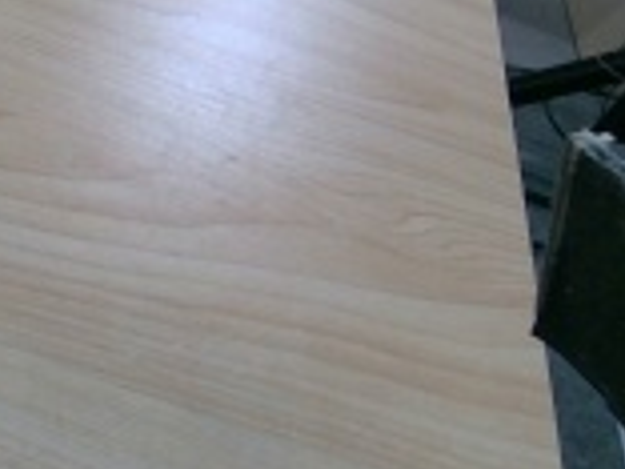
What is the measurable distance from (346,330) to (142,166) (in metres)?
0.09

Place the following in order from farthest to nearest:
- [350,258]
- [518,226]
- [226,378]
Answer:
[518,226], [350,258], [226,378]

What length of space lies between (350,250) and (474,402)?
61 mm

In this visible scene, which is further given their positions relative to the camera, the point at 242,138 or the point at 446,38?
the point at 446,38

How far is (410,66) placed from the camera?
1.284ft

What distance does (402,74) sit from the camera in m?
0.38

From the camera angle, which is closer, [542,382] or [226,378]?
[226,378]

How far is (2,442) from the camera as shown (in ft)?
0.69

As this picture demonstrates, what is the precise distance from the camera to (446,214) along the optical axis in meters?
0.34

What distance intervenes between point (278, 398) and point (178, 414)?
0.03 m

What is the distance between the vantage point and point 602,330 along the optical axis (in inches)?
3.86

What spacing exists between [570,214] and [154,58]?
0.25 m

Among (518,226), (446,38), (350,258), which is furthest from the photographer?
(446,38)

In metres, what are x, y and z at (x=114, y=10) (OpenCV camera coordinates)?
(-0.079, -0.090, 0.335)

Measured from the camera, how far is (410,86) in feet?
1.25

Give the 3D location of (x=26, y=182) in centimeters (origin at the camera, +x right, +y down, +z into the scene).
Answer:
(-8.9, -1.6, 26.2)

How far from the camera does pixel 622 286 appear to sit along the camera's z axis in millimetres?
95

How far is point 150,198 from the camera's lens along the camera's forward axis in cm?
27.9

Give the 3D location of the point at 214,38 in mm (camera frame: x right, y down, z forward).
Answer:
(-40, -80, 348)

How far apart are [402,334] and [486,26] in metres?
0.21

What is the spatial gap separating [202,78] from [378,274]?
0.10m

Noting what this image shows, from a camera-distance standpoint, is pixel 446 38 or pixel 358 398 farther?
pixel 446 38

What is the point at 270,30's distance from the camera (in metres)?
0.37
